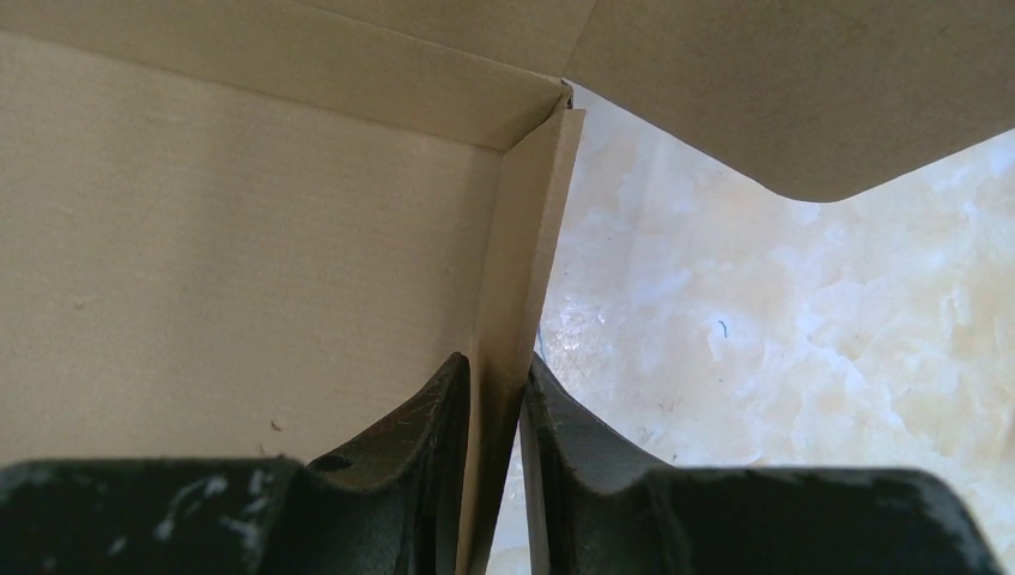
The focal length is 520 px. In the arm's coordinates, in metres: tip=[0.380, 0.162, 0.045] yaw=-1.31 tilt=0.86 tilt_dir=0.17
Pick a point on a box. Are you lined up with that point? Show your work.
Box: at (286, 162)
Where the gripper would land if lowered straight down: (494, 362)
Offset right in the picture ~ -0.064 m
Offset up in the picture ~ 0.060 m
Picture right, in the arm's axes = (cos(yaw), sin(yaw)) = (cos(-1.31), sin(-1.31)) = (0.258, -0.966)
Picture up, in the arm's axes = (-sin(yaw), cos(yaw)) = (0.966, 0.258)
Move = offset right * picture right + offset up * picture up = -0.064 * (0.258, -0.966) + 0.060 * (0.966, 0.258) = (0.041, 0.077) m
New position = tip + move = (0.380, 0.162) + (0.041, 0.077) = (0.421, 0.239) m
Length of the move = sqrt(0.041**2 + 0.077**2) = 0.087 m
Lined up (within 0.02 m)? 0.087 >= 0.02, so no
